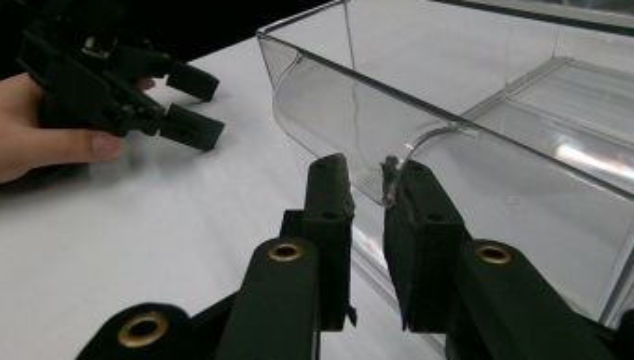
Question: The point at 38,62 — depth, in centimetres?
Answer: Roughly 25.8 centimetres from the viewpoint.

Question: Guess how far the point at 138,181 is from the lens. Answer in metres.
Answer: Maybe 0.293 metres.

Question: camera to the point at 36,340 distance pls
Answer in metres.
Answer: Roughly 0.202 metres.

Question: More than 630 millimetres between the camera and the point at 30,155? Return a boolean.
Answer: False

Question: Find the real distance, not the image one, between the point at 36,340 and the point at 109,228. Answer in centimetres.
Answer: They're about 7.4 centimetres apart.

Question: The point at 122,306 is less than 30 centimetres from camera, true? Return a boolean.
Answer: True

